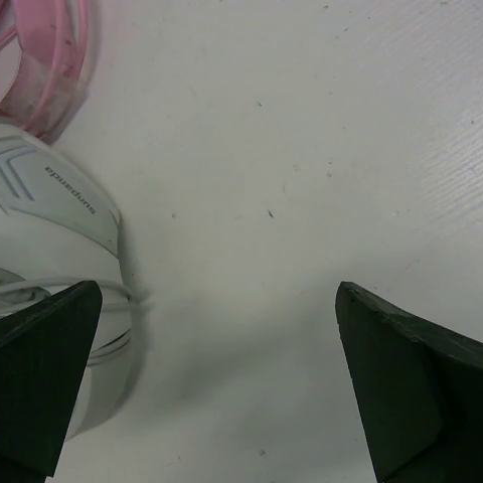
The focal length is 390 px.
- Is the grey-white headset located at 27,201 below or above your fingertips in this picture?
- above
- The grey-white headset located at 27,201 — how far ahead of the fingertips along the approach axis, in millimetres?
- ~67 millimetres
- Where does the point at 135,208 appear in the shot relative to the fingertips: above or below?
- above
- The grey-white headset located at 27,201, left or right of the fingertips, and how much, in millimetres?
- left: 101 millimetres
